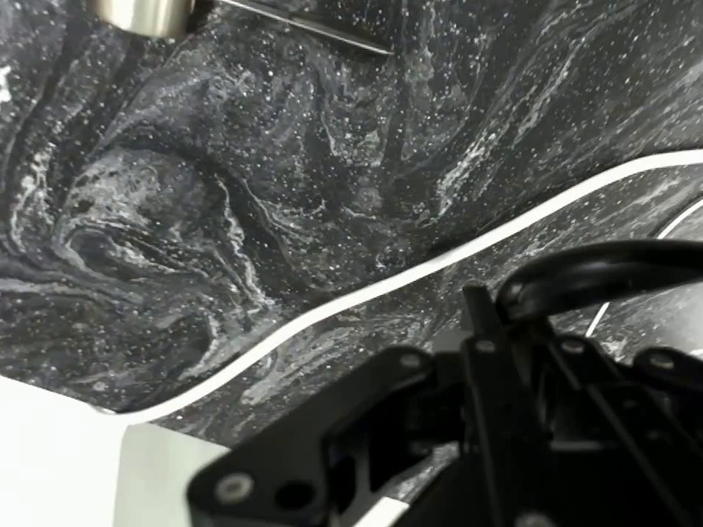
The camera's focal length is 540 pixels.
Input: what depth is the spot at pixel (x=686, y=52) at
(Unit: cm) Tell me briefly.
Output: Maybe 30.3 centimetres.
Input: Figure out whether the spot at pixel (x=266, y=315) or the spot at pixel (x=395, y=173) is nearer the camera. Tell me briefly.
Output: The spot at pixel (x=395, y=173), by the look of it.
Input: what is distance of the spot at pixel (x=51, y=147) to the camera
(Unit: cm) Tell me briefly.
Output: It's 30.6 centimetres away.
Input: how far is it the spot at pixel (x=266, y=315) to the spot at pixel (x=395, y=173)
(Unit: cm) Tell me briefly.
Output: ~13.7 centimetres
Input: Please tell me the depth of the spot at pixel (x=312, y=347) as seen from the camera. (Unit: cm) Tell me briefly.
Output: Approximately 40.5 centimetres.
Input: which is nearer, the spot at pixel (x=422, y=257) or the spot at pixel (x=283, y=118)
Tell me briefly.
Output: Closer: the spot at pixel (x=283, y=118)
